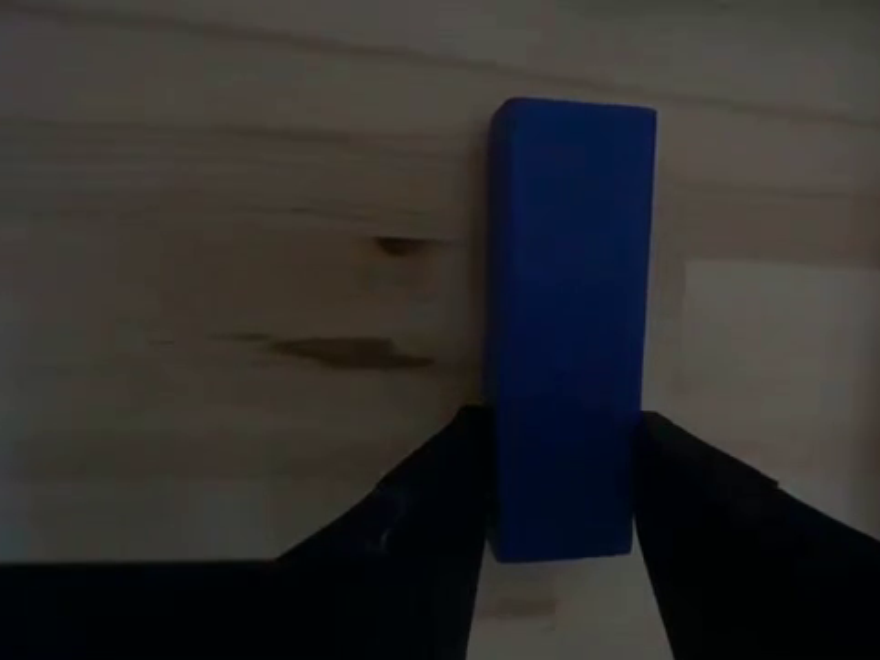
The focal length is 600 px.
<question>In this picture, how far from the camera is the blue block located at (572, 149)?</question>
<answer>~9.2 centimeters.</answer>
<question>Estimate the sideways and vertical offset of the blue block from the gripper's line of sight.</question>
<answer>Right by 0.0 centimeters; up by 5.0 centimeters.</answer>
